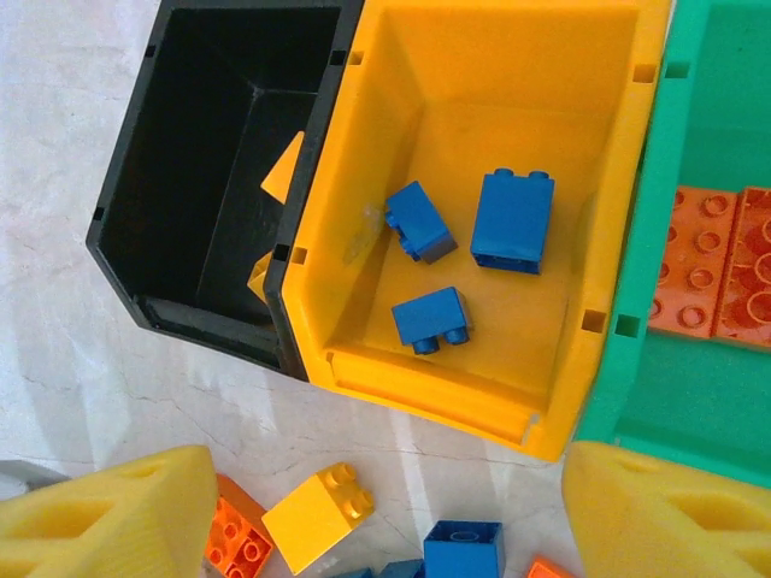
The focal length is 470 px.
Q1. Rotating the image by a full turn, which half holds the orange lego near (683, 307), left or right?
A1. Right.

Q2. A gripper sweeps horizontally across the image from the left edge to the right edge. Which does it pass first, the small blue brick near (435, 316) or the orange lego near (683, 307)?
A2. The small blue brick.

